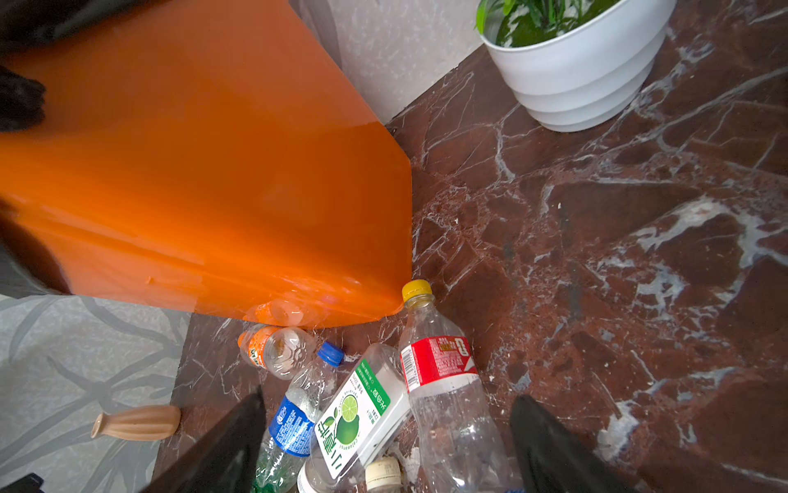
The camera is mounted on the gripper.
Input: gripper to the red-labelled bottle at x=439, y=362: go left or go right?
Output: right
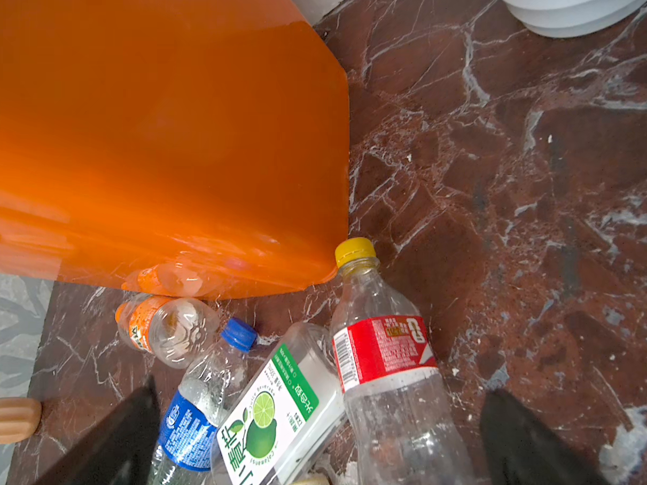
Input: gripper to the red-labelled bottle at x=387, y=363: go left or go right?
Output: right
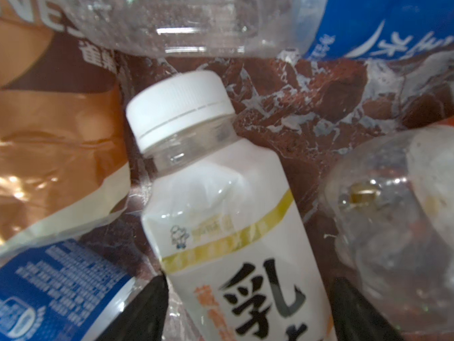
Input: gripper to the copper-label bottle at x=20, y=129: go left or go right?
Output: left
